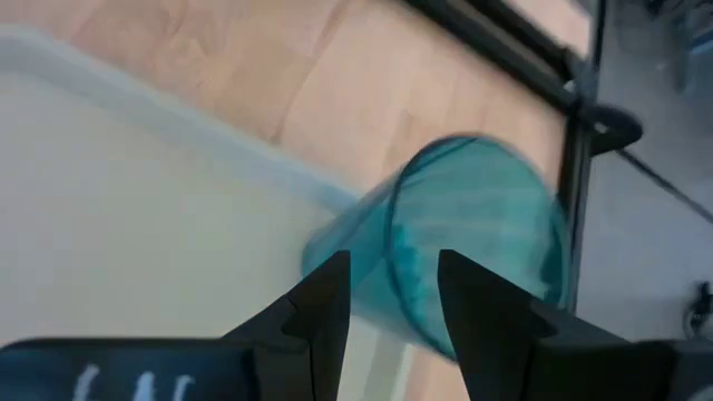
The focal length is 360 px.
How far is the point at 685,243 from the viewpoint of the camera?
199.1 cm

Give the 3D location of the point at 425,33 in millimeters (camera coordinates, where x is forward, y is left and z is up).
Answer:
(360, -67, 169)

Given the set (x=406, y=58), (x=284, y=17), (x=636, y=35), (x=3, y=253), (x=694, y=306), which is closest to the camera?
(x=3, y=253)

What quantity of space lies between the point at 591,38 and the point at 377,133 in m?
0.374

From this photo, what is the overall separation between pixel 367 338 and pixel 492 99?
0.275 meters

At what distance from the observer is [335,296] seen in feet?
0.248

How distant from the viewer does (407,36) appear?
35.0 centimetres

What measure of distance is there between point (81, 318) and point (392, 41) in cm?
32.1

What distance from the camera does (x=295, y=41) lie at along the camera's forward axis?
29.8 centimetres

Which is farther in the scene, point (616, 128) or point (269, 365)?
point (616, 128)

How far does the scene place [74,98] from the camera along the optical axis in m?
0.223

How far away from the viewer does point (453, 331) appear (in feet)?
0.300

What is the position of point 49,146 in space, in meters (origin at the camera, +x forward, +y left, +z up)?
(0.214, 0.185, 0.033)

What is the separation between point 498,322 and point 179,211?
22.2cm

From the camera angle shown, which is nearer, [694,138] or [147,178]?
[147,178]

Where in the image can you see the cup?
(479, 233)

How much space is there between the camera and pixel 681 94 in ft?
7.584

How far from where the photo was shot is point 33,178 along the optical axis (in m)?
0.207
